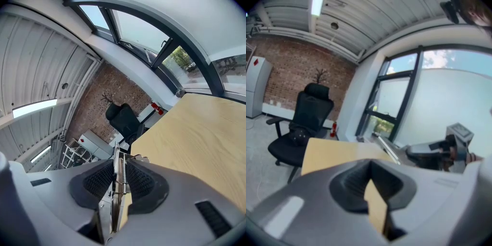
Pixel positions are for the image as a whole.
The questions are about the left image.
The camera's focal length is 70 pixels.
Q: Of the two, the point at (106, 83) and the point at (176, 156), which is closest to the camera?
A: The point at (176, 156).
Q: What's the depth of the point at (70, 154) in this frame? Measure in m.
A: About 3.33 meters.
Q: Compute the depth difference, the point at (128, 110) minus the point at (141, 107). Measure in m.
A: About -1.50 meters.
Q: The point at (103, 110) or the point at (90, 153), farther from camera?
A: The point at (90, 153).
